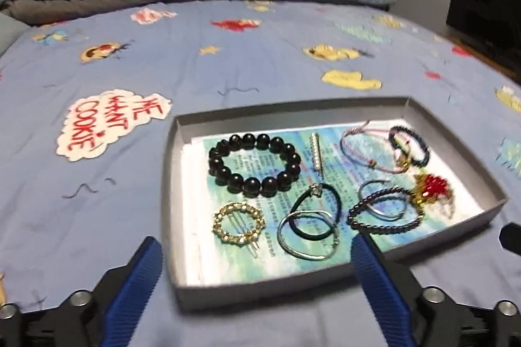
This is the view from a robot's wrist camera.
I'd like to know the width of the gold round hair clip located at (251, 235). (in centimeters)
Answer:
approx. 4.0 centimeters
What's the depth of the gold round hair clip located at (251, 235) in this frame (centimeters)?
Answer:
approx. 21.1 centimeters
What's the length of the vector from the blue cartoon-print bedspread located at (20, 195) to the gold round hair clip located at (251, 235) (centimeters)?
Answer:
approx. 24.0 centimeters
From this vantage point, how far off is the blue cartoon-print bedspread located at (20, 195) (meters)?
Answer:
approx. 0.220 meters
